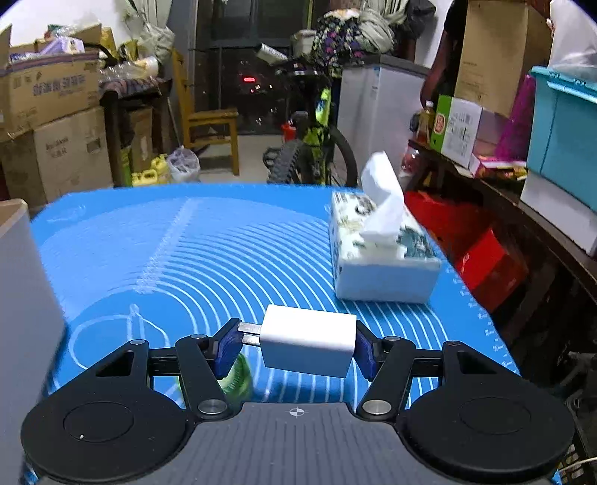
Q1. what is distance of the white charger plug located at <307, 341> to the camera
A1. 11.4 centimeters

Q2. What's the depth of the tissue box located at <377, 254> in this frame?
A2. 22.2 centimeters

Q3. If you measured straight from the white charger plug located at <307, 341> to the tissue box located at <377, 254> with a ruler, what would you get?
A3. 13.0 centimeters

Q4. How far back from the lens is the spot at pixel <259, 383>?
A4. 17.8 centimeters

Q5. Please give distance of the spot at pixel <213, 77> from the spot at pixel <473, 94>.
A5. 259.5 centimeters

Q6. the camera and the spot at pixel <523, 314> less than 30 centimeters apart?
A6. no

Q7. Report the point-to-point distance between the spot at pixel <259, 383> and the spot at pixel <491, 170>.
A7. 79.5 centimeters

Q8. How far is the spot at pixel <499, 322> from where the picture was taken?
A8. 59.3 centimeters

